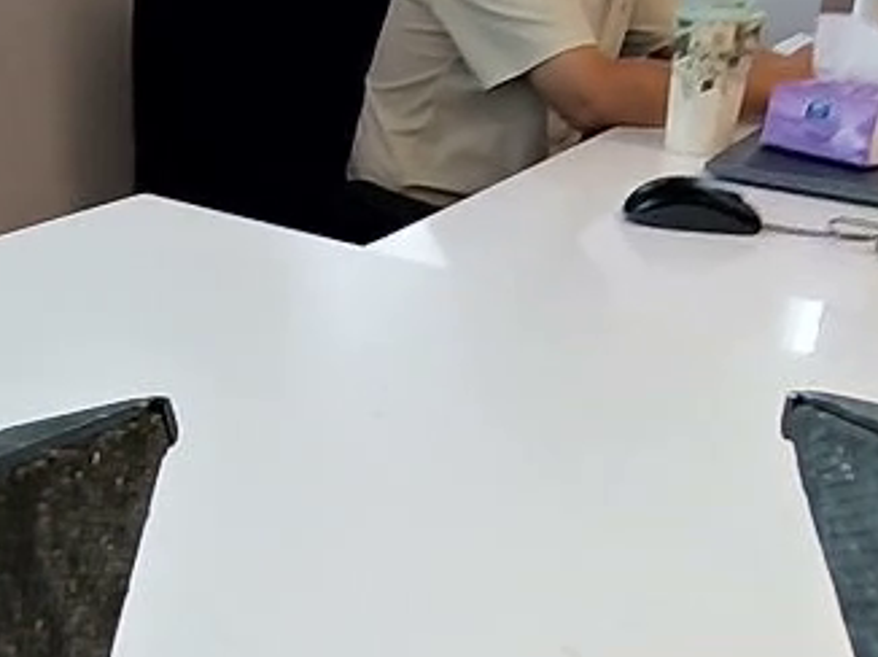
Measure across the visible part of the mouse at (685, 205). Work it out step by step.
Actual span ~ 9.1 cm
Edge pixels: (626, 205), (750, 205)
Span in the image = 750 - 626 = 124 px
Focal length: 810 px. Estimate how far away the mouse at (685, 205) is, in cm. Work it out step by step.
Depth = focal length * actual span / span in the image = 810 * 9.1 / 124 = 59.4 cm
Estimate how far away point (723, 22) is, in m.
0.772
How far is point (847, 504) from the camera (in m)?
0.086
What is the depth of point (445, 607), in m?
0.279
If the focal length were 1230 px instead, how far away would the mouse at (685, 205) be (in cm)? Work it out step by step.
Depth = focal length * actual span / span in the image = 1230 * 9.1 / 124 = 90.3 cm
